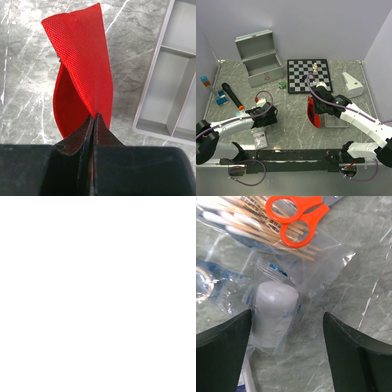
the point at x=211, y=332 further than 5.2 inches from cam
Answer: No
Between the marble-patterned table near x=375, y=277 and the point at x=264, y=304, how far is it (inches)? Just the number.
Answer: 5
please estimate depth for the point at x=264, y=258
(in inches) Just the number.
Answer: 6
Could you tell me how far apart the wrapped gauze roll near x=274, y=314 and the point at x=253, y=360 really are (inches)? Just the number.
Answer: 4
